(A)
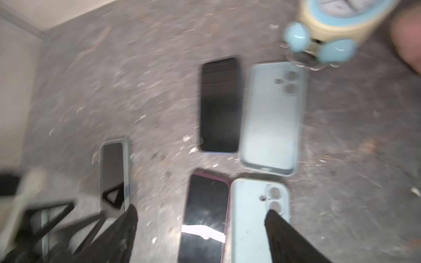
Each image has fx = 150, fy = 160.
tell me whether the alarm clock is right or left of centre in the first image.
right
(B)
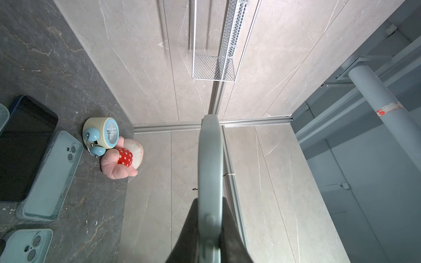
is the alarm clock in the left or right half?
left
